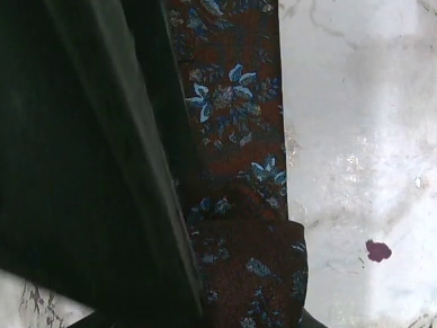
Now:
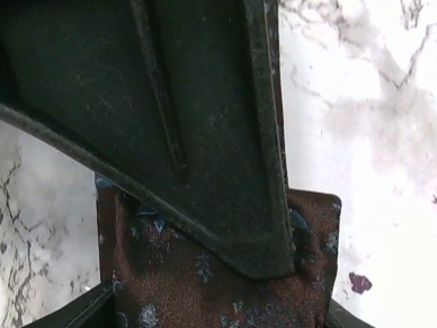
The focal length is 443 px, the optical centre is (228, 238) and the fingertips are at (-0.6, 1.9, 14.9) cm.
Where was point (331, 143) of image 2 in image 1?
[354, 94]
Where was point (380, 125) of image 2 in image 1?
[413, 68]
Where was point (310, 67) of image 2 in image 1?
[333, 0]
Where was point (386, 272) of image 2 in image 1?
[407, 239]
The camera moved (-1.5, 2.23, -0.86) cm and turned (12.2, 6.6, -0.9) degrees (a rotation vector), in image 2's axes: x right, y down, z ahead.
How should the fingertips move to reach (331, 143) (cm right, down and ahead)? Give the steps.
In image 1: (354, 94)
Lens distortion: small
With the camera's turn undone = (354, 94) rotated by (-12.2, -6.6, 0.9) degrees = (297, 197)
Parallax in y = 197 - 143 = 54 px
Pixels from centre = 197 - 238 = -41 px
Depth = (focal length · move down - pixels from centre · move ahead) / parallax = (443 · 2.23 - (-41) · (-0.86)) / 54 = (987.89 - 35.26) / 54 = 952.63 / 54 = 17.6 cm
Right of the camera = (x - centre x) · depth / focal length = (331 - 228) · 17.6 / 443 = 4.1 cm
Down from the camera = (y - centre y) · depth / focal length = (143 - 238) · 17.6 / 443 = -3.8 cm
From the fingertips = (right, down, depth) - fingertips = (4.1, -3.8, 17.6) - (-0.6, 1.9, 14.9) = (4.7, -5.7, 2.7) cm
Between the fingers? no
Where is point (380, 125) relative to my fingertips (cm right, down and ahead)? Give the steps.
In image 1: (413, 68)
Lens distortion: small
With the camera's turn undone = (413, 68) rotated by (-12.2, -6.6, 0.9) degrees = (349, 176)
Parallax in y = 176 - 125 = 51 px
Pixels from centre = 176 - 238 = -62 px
Depth = (focal length · move down - pixels from centre · move ahead) / parallax = (443 · 2.23 - (-62) · (-0.86)) / 51 = (987.89 - 53.32) / 51 = 934.57 / 51 = 18.3 cm
Right of the camera = (x - centre x) · depth / focal length = (380 - 228) · 18.3 / 443 = 6.3 cm
Down from the camera = (y - centre y) · depth / focal length = (125 - 238) · 18.3 / 443 = -4.7 cm
From the fingertips = (right, down, depth) - fingertips = (6.3, -4.7, 18.3) - (-0.6, 1.9, 14.9) = (6.9, -6.6, 3.4) cm
Between the fingers? no
